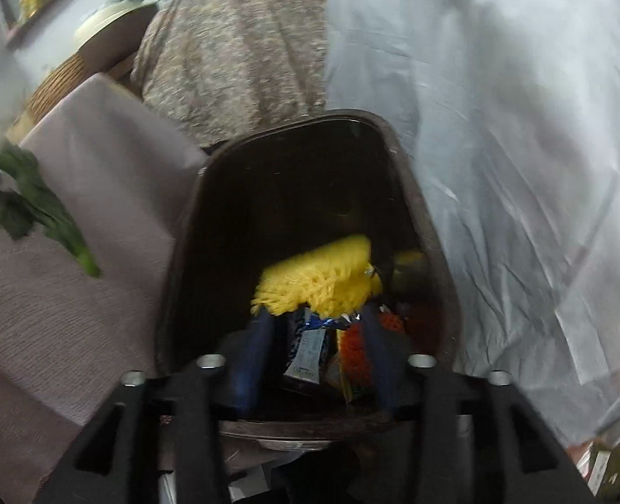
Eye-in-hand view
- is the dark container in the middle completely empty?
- no, there are several things inside it.
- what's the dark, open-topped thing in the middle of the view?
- a bin or tub
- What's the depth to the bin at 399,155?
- 205 mm
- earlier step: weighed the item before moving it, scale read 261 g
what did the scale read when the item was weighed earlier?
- 261 g
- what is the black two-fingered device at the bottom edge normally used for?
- it's used for gripping and picking things up.
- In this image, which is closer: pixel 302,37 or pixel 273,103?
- pixel 302,37
